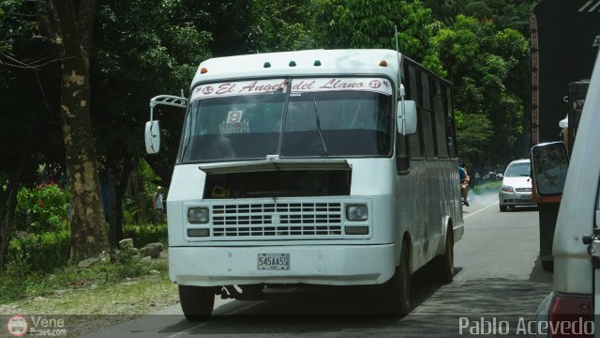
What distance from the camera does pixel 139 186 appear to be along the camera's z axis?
4209 centimetres

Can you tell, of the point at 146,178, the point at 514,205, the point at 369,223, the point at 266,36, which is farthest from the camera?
the point at 146,178

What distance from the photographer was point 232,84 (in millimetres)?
10648

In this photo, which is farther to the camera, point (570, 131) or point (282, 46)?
point (282, 46)

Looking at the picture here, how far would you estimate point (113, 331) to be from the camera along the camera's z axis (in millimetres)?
10141

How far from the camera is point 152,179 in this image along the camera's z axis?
41312 mm

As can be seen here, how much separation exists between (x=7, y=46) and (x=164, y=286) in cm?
509

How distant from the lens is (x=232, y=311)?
1153 cm

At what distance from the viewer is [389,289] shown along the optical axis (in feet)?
33.0

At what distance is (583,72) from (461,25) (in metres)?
43.3

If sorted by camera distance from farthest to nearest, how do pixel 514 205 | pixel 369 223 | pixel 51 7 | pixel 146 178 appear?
pixel 146 178, pixel 514 205, pixel 51 7, pixel 369 223

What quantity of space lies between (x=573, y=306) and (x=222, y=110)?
23.7ft

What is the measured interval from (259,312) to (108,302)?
85.6 inches

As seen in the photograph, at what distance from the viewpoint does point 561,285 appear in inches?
145

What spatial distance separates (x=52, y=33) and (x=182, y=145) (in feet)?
27.9

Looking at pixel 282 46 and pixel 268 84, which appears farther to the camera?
pixel 282 46

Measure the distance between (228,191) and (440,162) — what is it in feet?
14.6

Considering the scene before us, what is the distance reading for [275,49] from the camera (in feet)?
89.4

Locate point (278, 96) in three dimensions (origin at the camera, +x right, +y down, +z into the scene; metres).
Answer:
(-0.22, -0.76, 10.45)

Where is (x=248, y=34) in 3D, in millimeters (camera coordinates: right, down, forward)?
(-1298, -3417, 25312)

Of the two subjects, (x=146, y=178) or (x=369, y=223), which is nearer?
(x=369, y=223)

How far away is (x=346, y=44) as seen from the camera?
35.7 meters

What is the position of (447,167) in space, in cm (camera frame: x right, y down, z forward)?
(217, -2, 1464)
